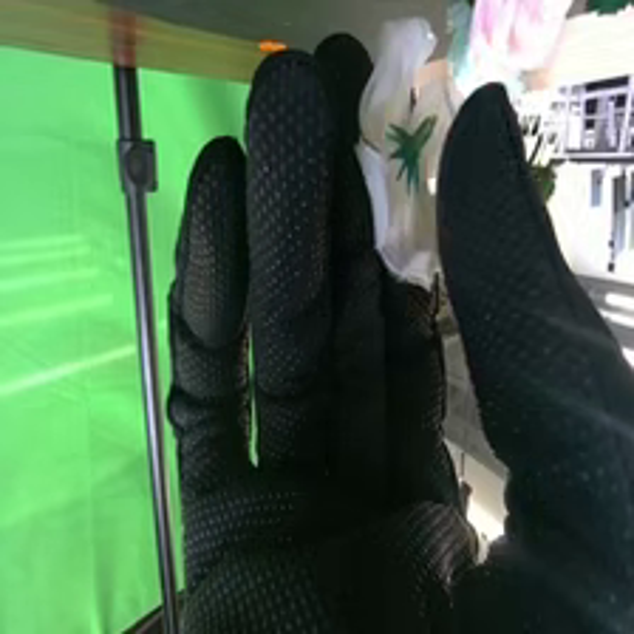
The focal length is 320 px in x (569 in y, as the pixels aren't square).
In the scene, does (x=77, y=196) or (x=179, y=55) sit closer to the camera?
(x=179, y=55)

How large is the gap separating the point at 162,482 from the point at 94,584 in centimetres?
108.5

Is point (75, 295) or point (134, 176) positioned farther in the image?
point (75, 295)

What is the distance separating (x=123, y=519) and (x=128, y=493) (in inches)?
2.27

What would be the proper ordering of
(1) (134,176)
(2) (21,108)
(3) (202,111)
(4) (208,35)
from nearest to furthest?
(4) (208,35) → (1) (134,176) → (2) (21,108) → (3) (202,111)

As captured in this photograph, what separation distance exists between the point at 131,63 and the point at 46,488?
3.652 ft

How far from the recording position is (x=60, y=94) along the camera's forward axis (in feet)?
2.935

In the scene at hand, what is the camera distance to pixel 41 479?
1.024 m

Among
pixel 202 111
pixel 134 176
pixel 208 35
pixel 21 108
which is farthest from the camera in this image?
pixel 202 111

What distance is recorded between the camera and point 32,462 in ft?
3.291

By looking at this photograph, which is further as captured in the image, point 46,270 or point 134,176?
point 46,270

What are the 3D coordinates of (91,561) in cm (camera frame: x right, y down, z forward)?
(-82.4, 50.1, 114.3)

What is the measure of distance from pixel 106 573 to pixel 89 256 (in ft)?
2.211

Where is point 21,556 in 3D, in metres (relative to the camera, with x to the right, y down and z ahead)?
(-0.947, 0.429, 1.007)

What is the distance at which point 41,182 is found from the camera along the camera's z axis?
0.901 m

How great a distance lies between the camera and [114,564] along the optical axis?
1196 mm

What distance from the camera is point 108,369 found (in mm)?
1108

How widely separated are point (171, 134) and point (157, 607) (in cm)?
106.5

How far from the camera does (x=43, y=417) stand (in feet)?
3.299

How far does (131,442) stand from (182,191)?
56.3cm

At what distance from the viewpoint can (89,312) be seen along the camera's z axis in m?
1.028

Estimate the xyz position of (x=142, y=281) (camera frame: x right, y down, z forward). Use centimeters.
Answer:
(-19.6, -2.1, 35.2)

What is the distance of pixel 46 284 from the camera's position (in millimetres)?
947
